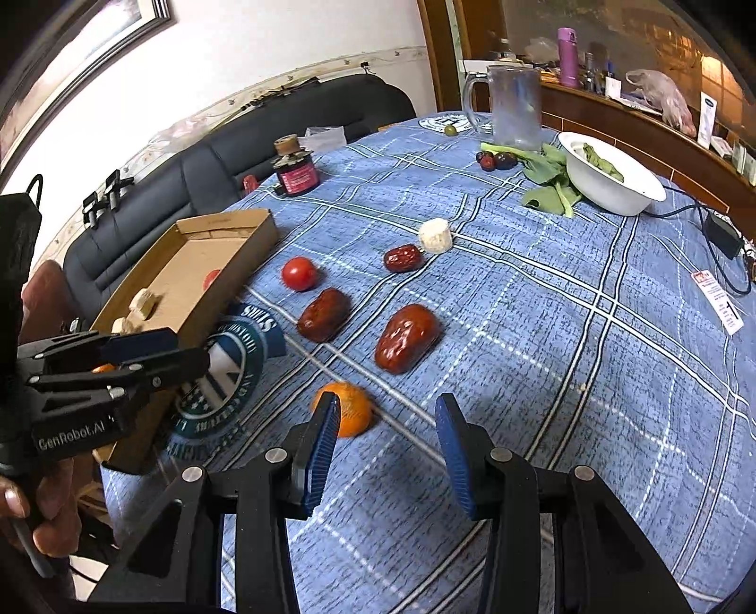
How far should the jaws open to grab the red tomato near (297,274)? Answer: Approximately 2.9 cm.
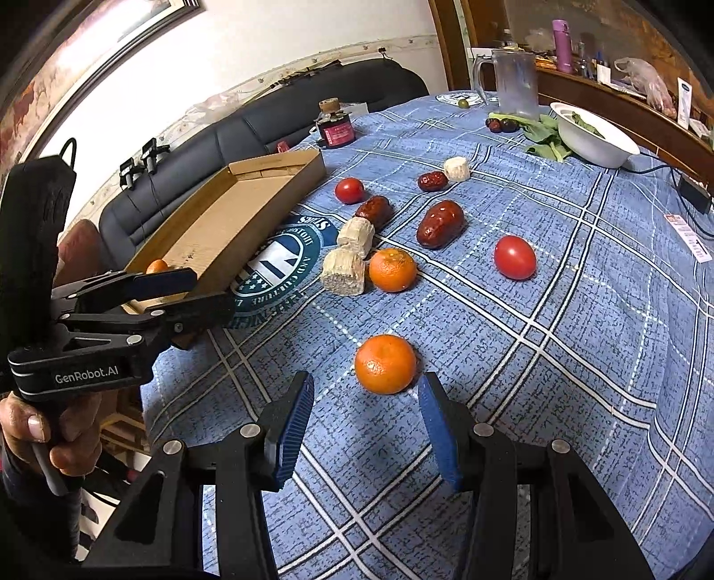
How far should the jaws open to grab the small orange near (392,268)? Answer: Approximately 3.3 cm.
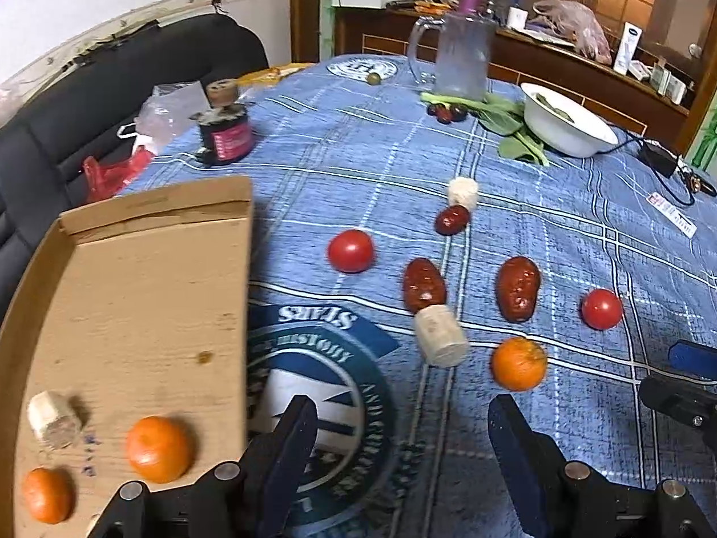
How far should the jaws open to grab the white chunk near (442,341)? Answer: Approximately 2.6 cm.
